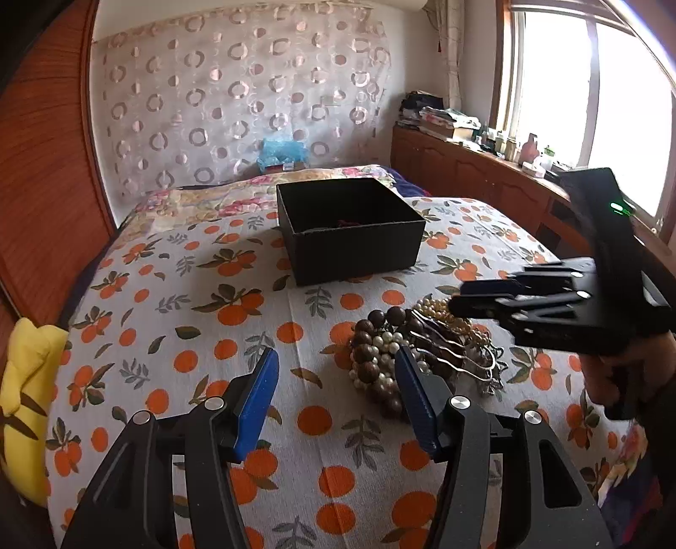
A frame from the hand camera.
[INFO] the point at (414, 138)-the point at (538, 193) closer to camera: the point at (538, 193)
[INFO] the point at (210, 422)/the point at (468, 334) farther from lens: the point at (468, 334)
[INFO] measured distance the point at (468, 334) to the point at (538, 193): 51.2 inches
